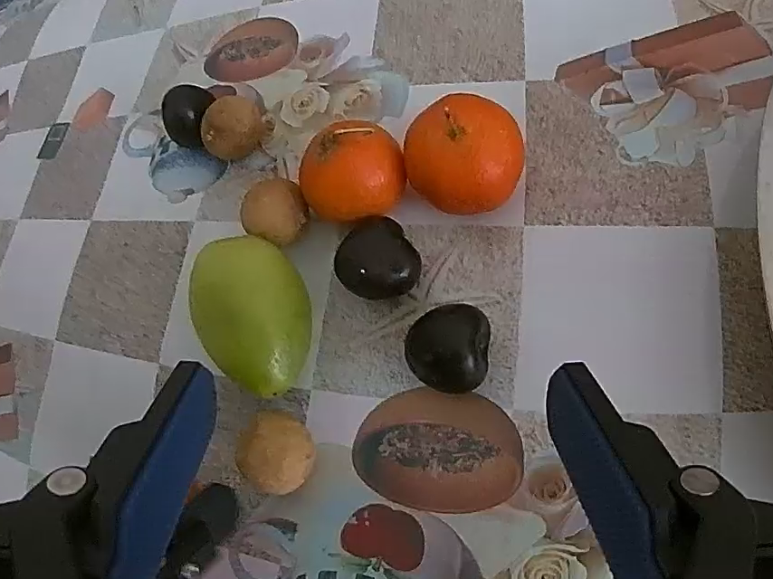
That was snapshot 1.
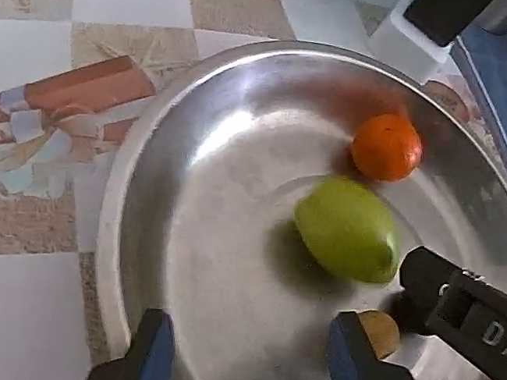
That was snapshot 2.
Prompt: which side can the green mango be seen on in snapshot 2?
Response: right

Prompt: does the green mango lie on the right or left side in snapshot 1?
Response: left

